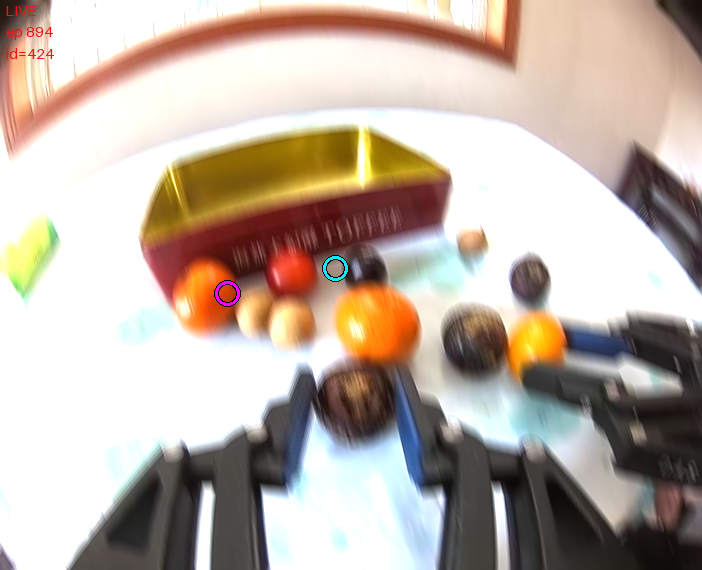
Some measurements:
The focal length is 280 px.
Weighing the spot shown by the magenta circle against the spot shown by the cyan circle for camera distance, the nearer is the spot shown by the magenta circle.
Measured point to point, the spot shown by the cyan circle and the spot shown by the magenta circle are 3.1 inches apart.
